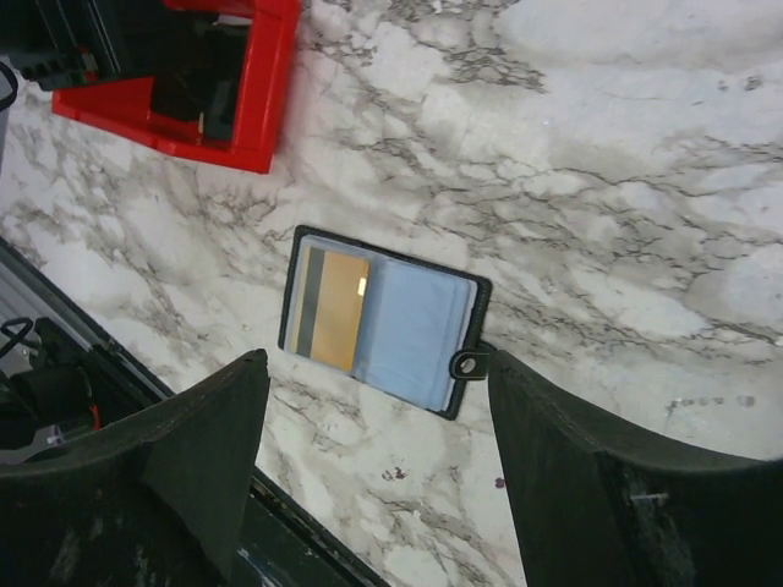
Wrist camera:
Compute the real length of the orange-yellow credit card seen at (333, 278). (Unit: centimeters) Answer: Around 8.5 centimeters long.
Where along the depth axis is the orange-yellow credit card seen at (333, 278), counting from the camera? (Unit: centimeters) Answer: The orange-yellow credit card seen at (333, 278) sits about 35.3 centimeters away.
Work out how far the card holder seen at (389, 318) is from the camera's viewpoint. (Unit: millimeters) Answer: 343 millimeters from the camera.
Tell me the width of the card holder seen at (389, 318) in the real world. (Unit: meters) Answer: I'd say 0.098 meters.
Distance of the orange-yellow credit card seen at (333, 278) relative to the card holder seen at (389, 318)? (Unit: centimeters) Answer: Somewhere around 5.2 centimeters.
